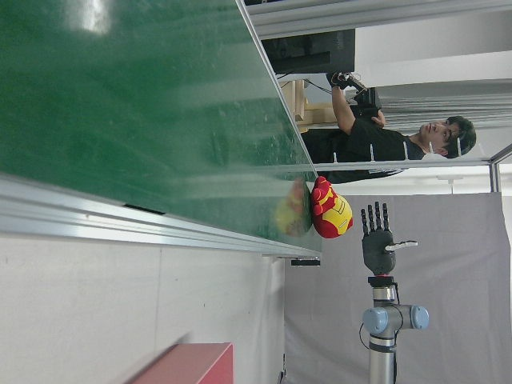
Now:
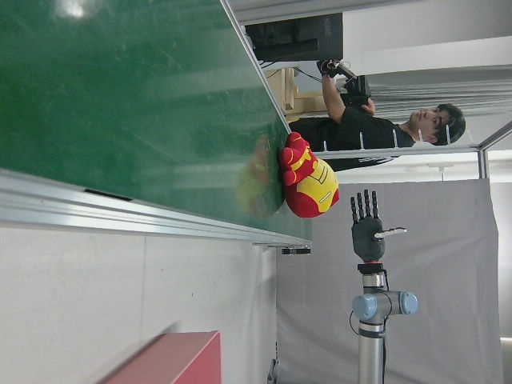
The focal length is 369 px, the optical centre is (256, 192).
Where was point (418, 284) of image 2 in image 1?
[429, 298]
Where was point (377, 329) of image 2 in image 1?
[387, 343]
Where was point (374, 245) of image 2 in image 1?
[384, 257]
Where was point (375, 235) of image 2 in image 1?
[386, 248]
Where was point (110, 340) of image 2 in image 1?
[126, 350]
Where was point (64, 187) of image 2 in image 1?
[106, 203]
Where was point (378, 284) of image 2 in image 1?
[388, 297]
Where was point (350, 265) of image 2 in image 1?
[360, 277]
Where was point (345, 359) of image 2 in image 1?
[354, 373]
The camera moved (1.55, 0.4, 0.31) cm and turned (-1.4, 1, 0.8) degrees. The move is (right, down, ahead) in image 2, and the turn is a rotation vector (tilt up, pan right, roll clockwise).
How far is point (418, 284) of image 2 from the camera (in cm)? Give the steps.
Same point in image 1: (429, 298)
Lens distortion: small
With the camera's turn undone = (429, 298) rotated by (1.4, -1, -0.8) degrees = (421, 285)
Disparity in x = 421 - 418 = 3 px, too small to triangulate
Depth ≈ 157.0 cm
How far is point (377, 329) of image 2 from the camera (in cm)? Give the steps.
Same point in image 1: (387, 343)
Lens distortion: small
With the camera's turn undone = (387, 343) rotated by (1.4, -1, -0.8) degrees = (381, 330)
Disparity in x = 381 - 377 = 4 px, too small to triangulate
Depth ≈ 111.9 cm
